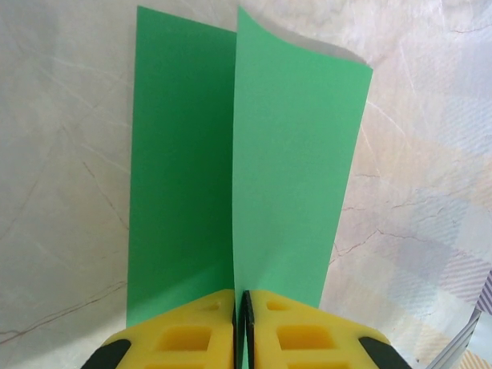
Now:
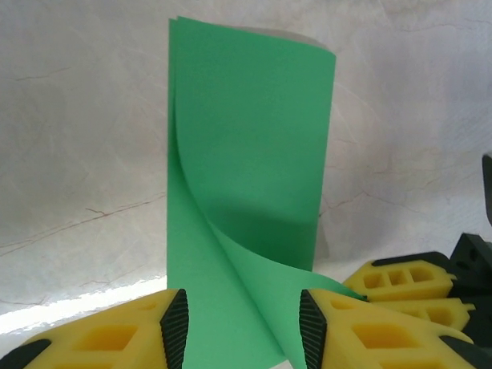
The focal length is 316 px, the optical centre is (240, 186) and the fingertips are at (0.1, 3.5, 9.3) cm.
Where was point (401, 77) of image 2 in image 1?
[440, 91]
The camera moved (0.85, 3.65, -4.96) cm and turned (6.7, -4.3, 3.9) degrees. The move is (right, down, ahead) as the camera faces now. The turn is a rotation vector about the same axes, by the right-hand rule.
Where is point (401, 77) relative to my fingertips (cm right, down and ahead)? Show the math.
Match in image 1: (440, 91)
Lens distortion: small
Corrected for the turn = (440, 91) rotated by (-6.7, 4.3, -3.9) degrees = (462, 112)
Disparity in x = 462 - 401 = 61 px
Pixels from centre = 462 - 240 = 222 px
Depth = (focal length × move right - pixels from centre × move ahead) / disparity = (316 × 0.85 - 222 × (-4.96)) / 61 = (268.6 - (-1101.12)) / 61 = 1369.72 / 61 = 22.5 cm
Right of the camera ≈ 11.6 cm
Down from the camera ≈ -7.9 cm
Offset = (right, down, depth) - fingertips = (11.6, -7.9, 22.5) - (0.1, 3.5, 9.3) = (11.5, -11.4, 13.2) cm
Would closing now pinch that exact spot? no
